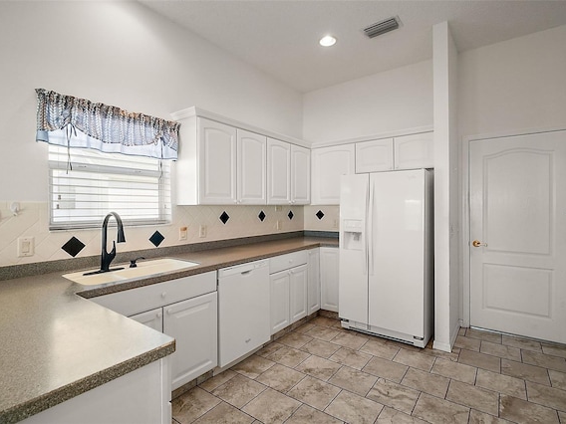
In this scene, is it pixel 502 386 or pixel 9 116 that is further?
pixel 502 386

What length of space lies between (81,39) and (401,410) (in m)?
3.32

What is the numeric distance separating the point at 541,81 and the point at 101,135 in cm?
396

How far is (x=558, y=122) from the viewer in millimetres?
2995

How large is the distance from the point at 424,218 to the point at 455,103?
4.51 feet

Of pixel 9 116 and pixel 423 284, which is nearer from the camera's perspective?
pixel 9 116

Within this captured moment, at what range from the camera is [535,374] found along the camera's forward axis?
96.7 inches

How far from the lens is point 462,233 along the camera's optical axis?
3456 mm

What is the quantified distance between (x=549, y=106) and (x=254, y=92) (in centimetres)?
302

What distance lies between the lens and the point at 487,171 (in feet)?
10.9

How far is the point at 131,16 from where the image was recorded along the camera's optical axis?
8.31 ft

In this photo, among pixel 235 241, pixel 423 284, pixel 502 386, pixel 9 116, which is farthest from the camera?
pixel 235 241

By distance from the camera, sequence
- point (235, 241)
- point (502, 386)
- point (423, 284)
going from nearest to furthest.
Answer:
point (502, 386), point (423, 284), point (235, 241)

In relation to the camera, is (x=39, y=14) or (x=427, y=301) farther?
(x=427, y=301)

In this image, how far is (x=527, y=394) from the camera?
2.19 m

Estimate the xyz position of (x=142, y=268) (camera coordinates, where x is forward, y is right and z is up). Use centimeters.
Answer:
(239, -106, -43)

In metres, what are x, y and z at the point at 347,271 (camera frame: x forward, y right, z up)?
(3.35, 0.68, -0.63)

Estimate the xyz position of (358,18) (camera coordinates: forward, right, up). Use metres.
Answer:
(2.82, 0.67, 1.72)

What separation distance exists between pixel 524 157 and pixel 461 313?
1.74 metres

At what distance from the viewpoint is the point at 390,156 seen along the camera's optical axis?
3612mm

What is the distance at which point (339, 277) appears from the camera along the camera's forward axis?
3.48 m

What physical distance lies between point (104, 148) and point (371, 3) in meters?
2.42

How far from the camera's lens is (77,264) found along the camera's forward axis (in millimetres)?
2190
